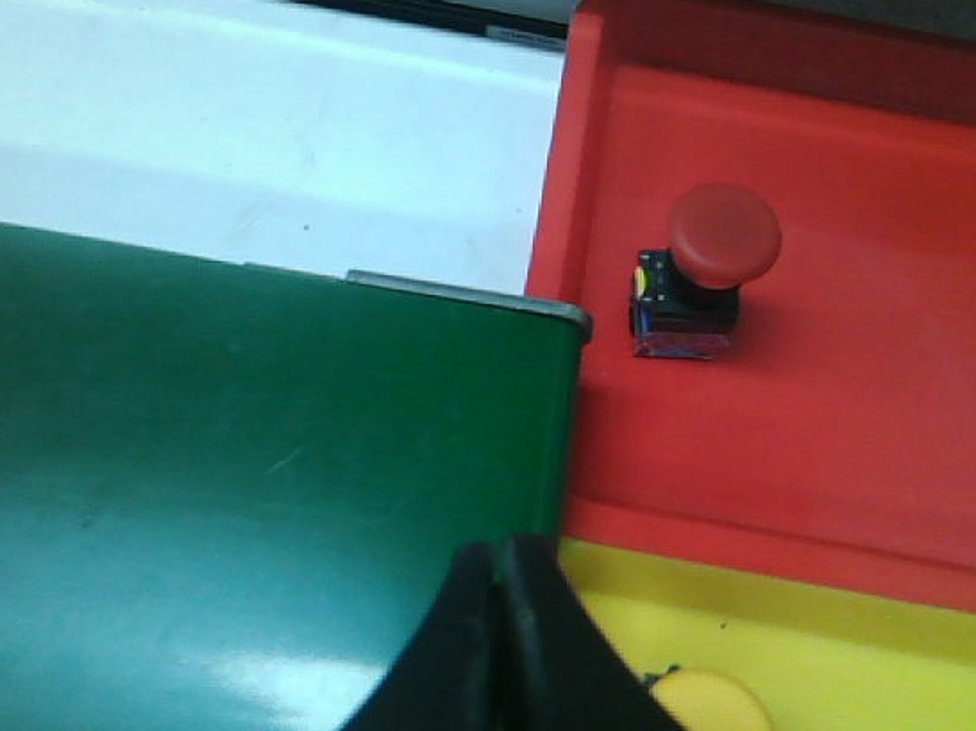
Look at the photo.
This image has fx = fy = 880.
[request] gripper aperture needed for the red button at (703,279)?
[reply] Roughly 1.5 in.
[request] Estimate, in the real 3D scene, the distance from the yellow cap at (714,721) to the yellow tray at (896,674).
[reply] Roughly 4.6 in.
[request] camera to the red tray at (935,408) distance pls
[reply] Roughly 14.0 in.
